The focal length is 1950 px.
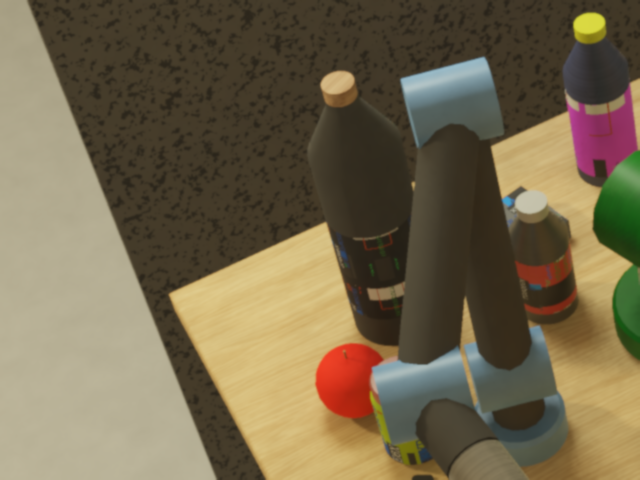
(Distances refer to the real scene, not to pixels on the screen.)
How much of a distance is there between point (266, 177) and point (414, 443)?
1.806ft

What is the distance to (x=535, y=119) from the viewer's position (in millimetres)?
2368

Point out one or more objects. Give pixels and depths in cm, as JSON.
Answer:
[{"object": "bottle", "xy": [364, 204], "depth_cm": 178.4}]

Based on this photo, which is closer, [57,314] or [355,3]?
[355,3]

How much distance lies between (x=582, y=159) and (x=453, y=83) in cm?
47.4

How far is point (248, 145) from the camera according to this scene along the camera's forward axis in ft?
7.251

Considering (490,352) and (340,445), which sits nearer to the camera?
(490,352)

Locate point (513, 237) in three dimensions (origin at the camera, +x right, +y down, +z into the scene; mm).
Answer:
(183, -2, 1844)

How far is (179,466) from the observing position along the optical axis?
3.029m

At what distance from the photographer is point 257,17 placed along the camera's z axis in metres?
2.103

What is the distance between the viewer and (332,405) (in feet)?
6.039

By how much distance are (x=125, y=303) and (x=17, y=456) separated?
1.115ft

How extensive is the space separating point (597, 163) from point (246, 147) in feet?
1.401

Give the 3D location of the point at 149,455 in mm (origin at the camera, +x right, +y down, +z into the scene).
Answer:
(-267, 337, 3057)

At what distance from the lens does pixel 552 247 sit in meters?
1.834

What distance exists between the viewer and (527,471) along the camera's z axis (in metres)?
1.787

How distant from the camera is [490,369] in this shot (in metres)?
1.724
